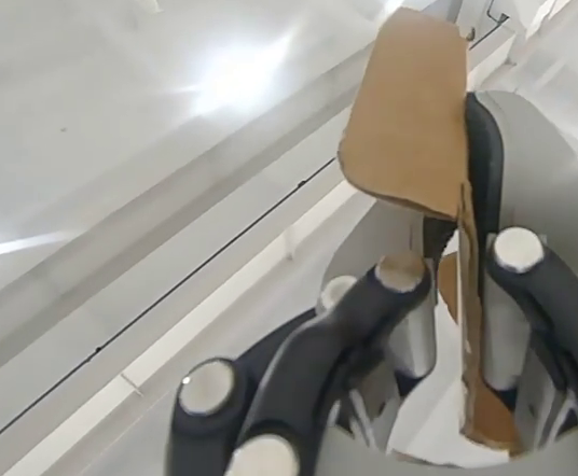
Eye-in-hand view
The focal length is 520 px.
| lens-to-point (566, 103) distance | 384 centimetres |
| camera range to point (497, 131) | 10 centimetres |
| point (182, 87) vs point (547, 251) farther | Point (182, 87) |
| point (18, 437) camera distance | 382 centimetres |
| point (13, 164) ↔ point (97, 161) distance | 50 centimetres |
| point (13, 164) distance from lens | 384 centimetres |
